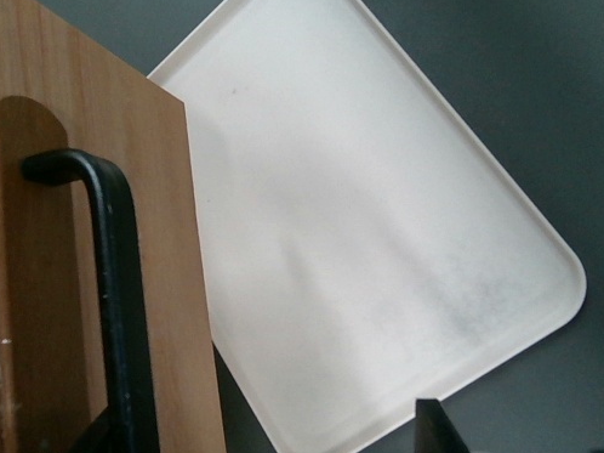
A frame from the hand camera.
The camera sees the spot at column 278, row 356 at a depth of 0.39 m.
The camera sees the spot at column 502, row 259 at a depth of 0.34 m.
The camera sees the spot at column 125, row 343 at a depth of 0.13 m.
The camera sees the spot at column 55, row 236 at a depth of 0.16 m.
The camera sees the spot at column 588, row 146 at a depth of 0.33 m.
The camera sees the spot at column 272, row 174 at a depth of 0.41 m.
